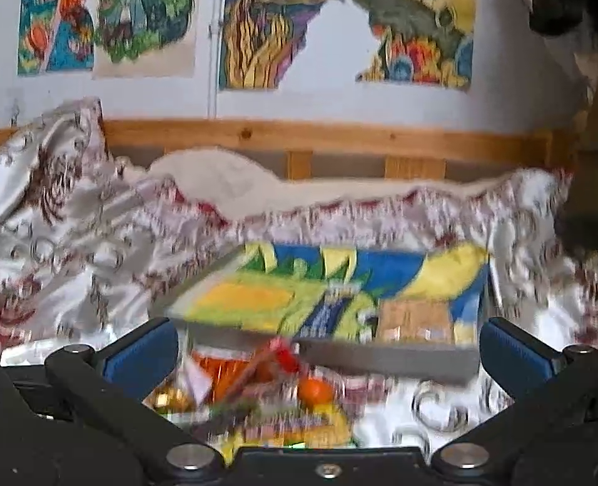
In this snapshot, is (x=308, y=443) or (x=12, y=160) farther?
(x=12, y=160)

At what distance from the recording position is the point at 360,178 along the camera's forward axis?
35.72 inches

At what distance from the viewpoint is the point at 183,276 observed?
642 millimetres

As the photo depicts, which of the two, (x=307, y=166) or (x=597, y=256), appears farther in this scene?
(x=307, y=166)

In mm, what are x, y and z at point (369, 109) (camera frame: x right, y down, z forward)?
(143, -274, 928)

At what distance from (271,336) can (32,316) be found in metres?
0.275

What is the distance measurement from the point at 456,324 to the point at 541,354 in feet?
1.306

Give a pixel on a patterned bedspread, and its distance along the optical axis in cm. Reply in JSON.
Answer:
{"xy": [42, 216], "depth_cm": 66.2}

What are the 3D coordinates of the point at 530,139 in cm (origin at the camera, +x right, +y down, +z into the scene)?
(46.4, -20.3, 84.3)

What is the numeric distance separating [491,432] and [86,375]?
70 millimetres

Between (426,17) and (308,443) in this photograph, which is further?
(426,17)

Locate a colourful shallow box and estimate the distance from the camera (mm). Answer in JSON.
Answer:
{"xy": [336, 309], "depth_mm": 535}

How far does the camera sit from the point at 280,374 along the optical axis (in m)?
0.434

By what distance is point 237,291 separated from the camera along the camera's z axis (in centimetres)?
62.2

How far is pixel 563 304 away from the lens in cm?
49.4

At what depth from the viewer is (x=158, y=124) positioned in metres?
0.928

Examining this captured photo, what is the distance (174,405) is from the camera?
0.373m

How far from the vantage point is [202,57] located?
0.934 m

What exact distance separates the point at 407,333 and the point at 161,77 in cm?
79.6
